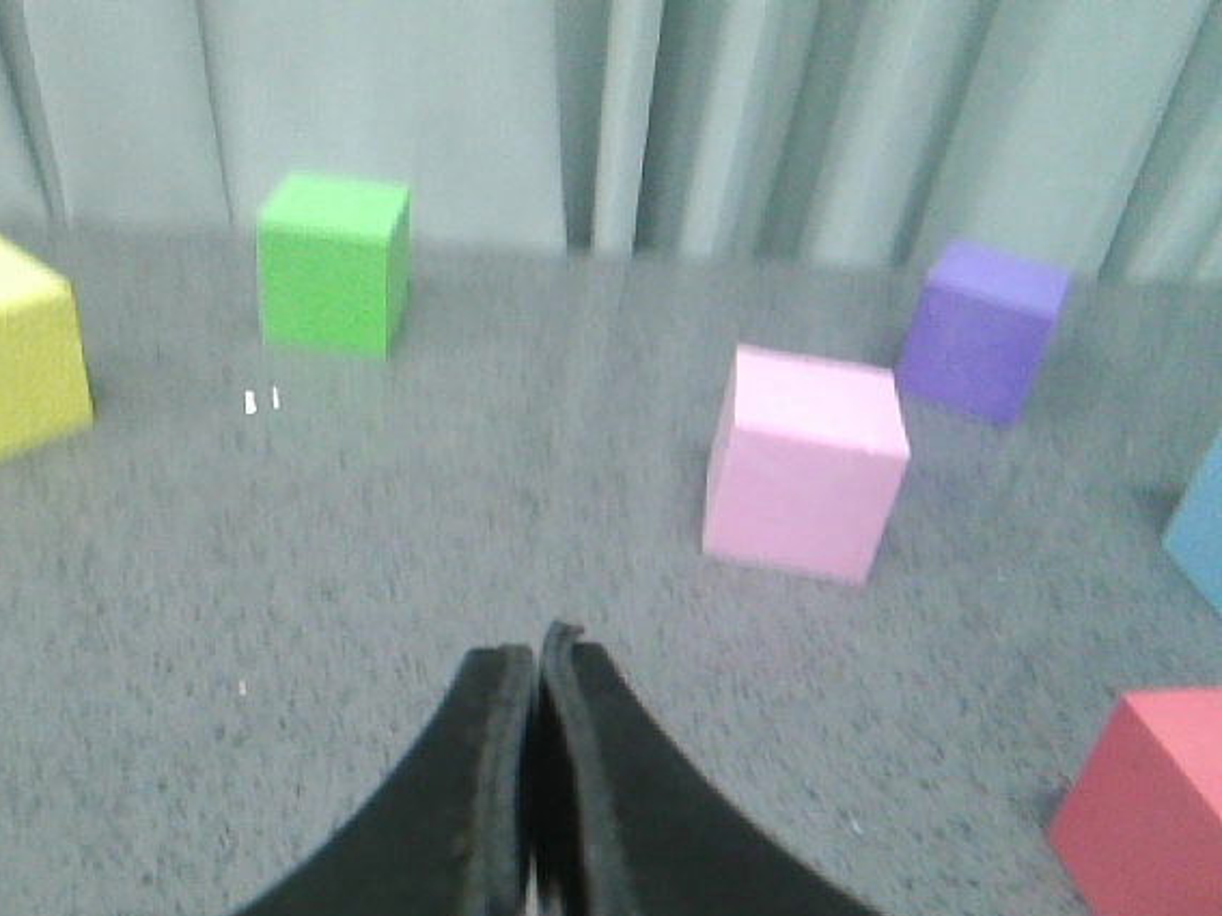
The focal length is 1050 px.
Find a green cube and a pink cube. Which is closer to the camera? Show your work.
Green cube: at (328, 236), depth ≈ 48.1 cm
Pink cube: at (807, 462), depth ≈ 38.0 cm
Compare the depths: 38.0 < 48.1
Closer: pink cube
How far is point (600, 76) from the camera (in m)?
0.608
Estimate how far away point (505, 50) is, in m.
0.576
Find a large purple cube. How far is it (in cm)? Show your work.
Position in the image: (990, 302)
Edges: (954, 406), (1006, 255)
Size in the image = sqrt((1006 - 954)^2 + (406 - 255)^2) = 160 px
Actual size ≈ 8.0 cm
Depth = focal length * actual size / size in the image = 1050 * 8.0 / 160 = 52.5 cm
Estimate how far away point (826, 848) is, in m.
0.305
